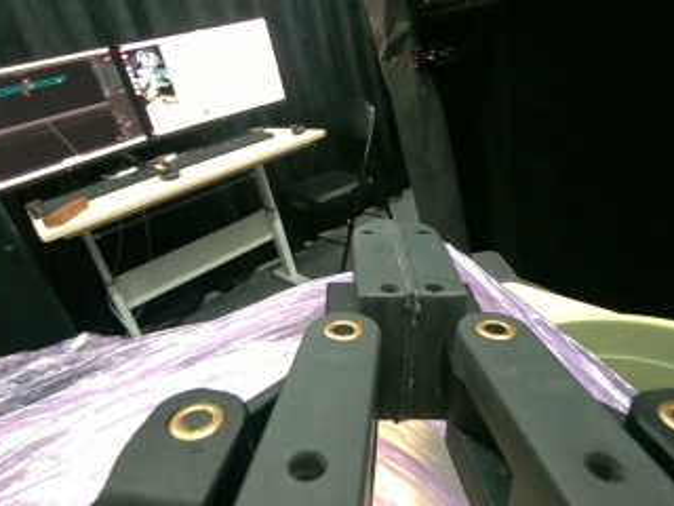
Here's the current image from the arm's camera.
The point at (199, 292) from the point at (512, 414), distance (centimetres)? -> Around 229.2cm, point to point.
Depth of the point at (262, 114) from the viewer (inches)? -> Roughly 85.0in.
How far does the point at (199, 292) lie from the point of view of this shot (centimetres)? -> It's about 223.8cm away.
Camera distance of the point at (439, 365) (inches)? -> The depth is 3.5in.
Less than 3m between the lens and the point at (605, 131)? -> yes
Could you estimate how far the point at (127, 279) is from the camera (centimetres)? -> The depth is 183.5cm.
